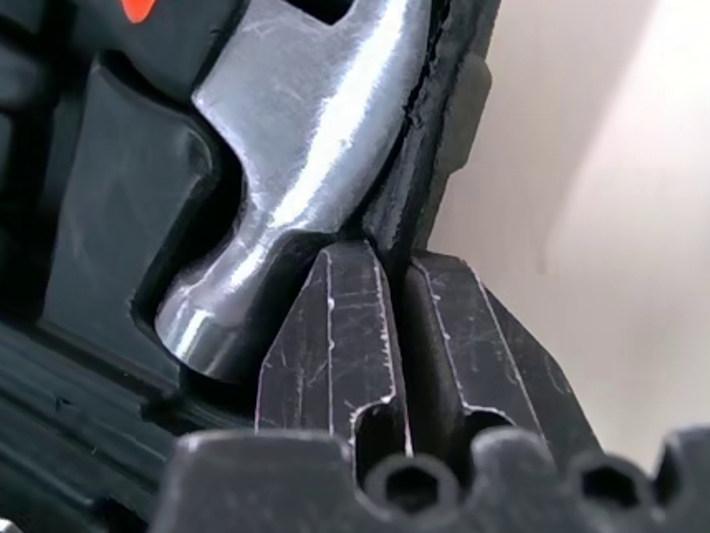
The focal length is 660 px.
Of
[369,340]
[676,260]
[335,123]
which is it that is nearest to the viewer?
[369,340]

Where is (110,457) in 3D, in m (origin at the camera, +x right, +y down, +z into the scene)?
(-0.045, 0.035, 0.119)

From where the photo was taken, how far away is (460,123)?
9.7 centimetres

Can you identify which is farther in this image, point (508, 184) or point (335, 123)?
point (508, 184)

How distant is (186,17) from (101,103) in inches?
0.92

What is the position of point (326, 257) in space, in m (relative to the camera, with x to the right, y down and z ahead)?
(-0.004, -0.001, 0.096)

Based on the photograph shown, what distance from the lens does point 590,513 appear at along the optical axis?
48mm

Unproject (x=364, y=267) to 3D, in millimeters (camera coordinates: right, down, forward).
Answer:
(2, 0, 92)

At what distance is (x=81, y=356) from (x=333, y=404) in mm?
72

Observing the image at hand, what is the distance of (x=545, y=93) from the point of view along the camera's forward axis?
0.132m

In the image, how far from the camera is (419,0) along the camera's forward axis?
0.095 meters

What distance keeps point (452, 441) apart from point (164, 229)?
70mm

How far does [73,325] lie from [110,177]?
29 millimetres

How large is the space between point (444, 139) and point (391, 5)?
0.071 ft

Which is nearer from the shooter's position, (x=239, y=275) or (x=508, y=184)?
(x=239, y=275)

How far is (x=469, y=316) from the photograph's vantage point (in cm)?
7.8

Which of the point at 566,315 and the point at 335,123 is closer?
the point at 335,123

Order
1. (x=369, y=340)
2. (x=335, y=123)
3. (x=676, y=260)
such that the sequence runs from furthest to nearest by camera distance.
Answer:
1. (x=676, y=260)
2. (x=335, y=123)
3. (x=369, y=340)

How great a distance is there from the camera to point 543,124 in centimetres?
13.1

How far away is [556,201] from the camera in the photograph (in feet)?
0.418

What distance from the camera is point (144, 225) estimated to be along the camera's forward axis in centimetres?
11.6

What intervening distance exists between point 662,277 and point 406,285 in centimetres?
5.3

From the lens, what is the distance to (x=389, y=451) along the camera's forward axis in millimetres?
66
